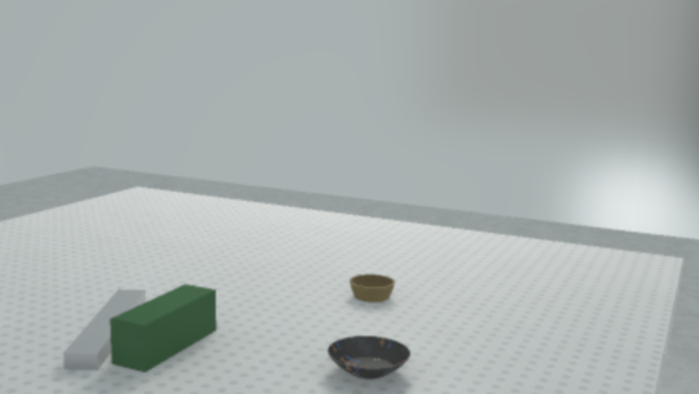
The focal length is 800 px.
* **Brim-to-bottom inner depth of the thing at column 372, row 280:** 1.9 centimeters
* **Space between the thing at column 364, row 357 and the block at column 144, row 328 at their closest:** 15.0 centimeters
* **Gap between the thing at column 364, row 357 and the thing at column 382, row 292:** 15.8 centimeters
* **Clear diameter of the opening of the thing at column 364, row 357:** 8.0 centimeters
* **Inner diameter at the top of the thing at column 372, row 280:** 5.3 centimeters
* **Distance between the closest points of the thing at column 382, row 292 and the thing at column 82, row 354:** 25.2 centimeters
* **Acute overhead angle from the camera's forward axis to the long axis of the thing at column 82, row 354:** 1 deg
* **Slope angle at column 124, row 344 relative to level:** 90 deg
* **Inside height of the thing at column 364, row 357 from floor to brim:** 1.7 centimeters
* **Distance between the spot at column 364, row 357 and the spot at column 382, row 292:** 18.4 centimeters
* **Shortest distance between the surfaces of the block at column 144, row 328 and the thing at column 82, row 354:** 1.0 centimeters
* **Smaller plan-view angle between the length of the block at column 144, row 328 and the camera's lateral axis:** 66 deg
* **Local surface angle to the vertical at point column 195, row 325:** 0 deg
